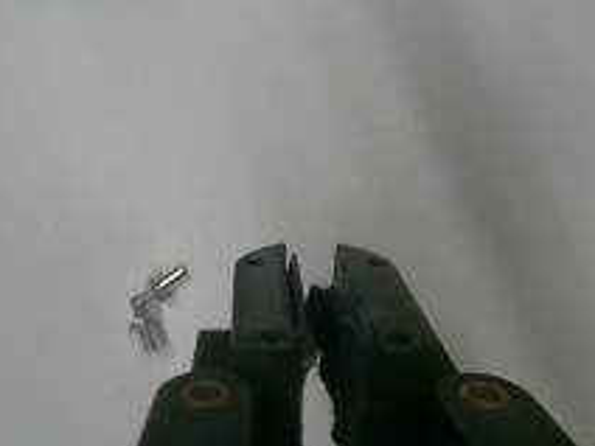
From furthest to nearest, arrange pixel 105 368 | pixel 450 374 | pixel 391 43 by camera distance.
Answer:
pixel 391 43, pixel 105 368, pixel 450 374

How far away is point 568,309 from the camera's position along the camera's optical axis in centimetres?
19.2

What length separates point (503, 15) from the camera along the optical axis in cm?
20.7

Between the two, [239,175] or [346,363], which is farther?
[239,175]

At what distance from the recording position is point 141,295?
0.184m

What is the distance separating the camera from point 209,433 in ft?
0.206

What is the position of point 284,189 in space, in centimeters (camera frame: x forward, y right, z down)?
(19.4, -0.4, -1.0)

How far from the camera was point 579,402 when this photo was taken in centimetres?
18.8

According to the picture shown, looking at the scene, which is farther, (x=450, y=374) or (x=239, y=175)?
(x=239, y=175)

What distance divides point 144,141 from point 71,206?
0.101 feet

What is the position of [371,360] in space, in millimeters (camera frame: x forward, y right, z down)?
(74, 9, 17)

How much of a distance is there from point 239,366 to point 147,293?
11.6 centimetres

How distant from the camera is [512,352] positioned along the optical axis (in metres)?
0.189

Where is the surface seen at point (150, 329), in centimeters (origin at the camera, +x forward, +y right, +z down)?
(18.3, -4.6, 3.3)

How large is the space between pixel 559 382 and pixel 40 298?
161 millimetres

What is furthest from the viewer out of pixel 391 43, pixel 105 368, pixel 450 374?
pixel 391 43

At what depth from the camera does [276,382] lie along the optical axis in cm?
7.6

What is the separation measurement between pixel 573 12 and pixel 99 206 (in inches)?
6.48

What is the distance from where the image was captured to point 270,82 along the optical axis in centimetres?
19.9

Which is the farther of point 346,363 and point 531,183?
point 531,183

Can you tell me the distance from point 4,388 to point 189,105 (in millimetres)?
106

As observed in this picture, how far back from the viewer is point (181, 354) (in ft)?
0.600

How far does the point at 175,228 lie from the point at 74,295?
3.8 centimetres
